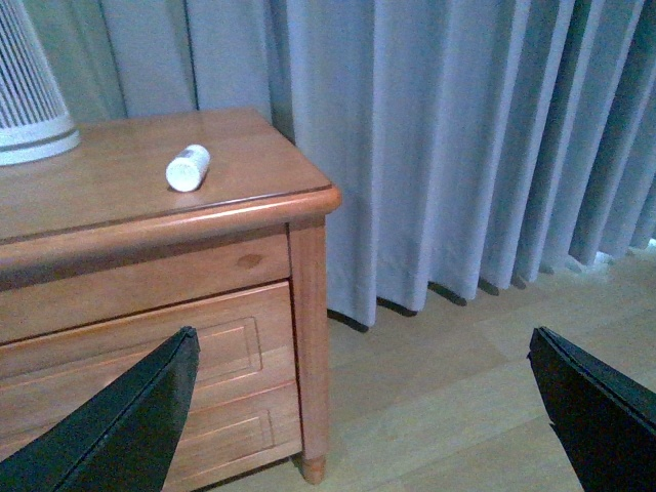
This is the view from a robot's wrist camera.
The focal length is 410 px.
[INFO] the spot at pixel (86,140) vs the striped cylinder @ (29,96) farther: spot at pixel (86,140)
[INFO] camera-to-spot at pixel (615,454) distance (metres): 0.075
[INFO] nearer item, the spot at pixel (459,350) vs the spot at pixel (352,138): spot at pixel (352,138)
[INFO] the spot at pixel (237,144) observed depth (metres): 0.512
